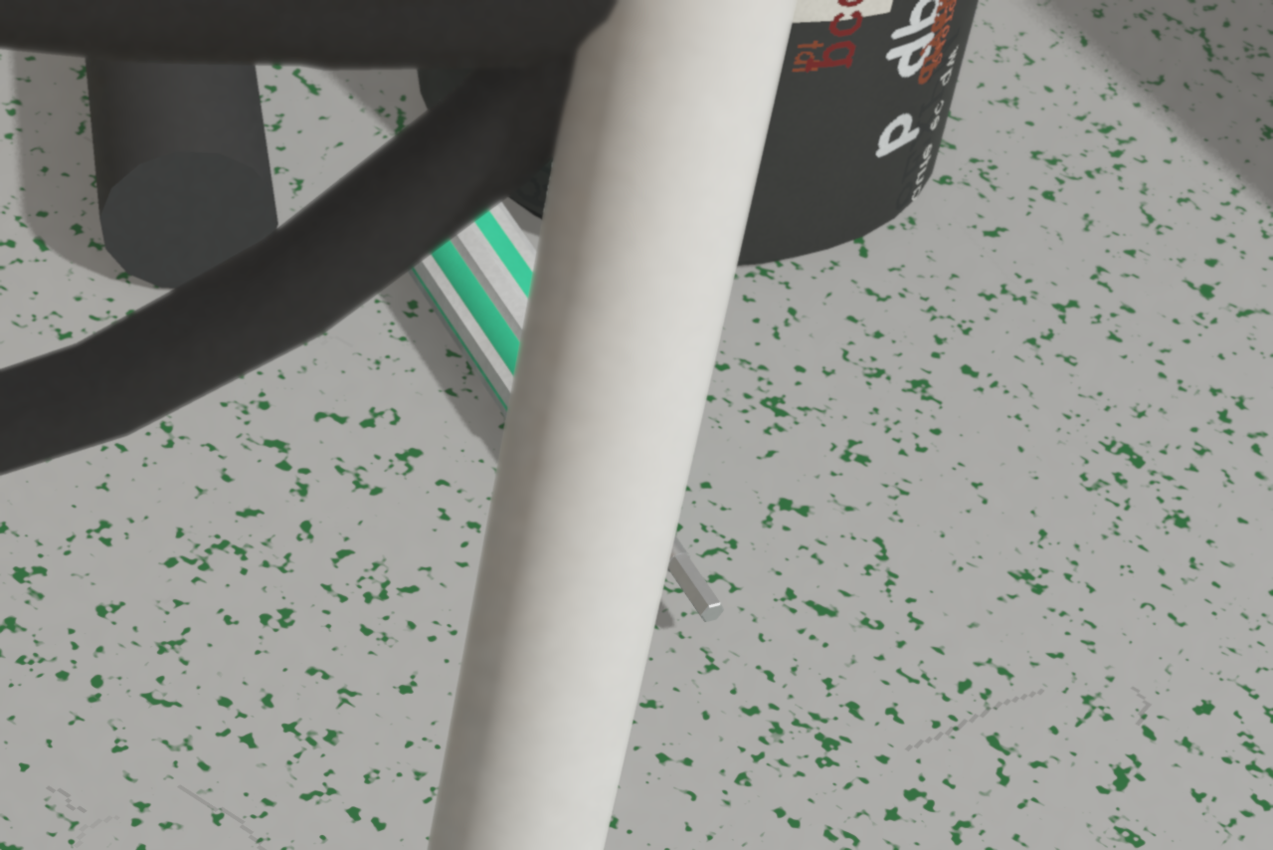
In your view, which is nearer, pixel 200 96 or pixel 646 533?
pixel 646 533

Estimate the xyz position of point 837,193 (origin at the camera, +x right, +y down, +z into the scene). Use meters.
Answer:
(0.029, -0.034, 0.557)

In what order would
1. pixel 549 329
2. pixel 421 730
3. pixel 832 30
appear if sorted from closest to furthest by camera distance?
pixel 549 329 < pixel 421 730 < pixel 832 30

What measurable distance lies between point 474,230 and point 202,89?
4.3 centimetres

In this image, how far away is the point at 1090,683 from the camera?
1.677ft

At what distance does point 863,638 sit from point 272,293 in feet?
0.891

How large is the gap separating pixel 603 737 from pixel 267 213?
285 millimetres

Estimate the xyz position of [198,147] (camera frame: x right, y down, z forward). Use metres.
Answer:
(-0.060, -0.038, 0.526)

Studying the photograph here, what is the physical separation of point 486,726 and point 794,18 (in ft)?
0.935

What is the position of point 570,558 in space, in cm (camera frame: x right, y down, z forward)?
(-0.4, 0.9, 24.5)

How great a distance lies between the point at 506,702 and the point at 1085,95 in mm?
376

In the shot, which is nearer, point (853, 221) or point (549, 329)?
point (549, 329)

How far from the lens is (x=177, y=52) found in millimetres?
237

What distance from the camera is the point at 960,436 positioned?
546 mm

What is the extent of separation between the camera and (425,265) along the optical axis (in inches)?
21.20

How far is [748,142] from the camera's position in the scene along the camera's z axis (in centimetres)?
22.6

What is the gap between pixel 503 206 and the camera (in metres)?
0.545

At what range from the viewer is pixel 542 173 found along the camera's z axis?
555 millimetres

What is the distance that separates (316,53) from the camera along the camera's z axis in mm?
232

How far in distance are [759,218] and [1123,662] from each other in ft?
0.286

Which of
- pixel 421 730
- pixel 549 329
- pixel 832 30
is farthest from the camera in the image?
pixel 832 30

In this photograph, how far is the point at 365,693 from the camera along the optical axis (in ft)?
1.601
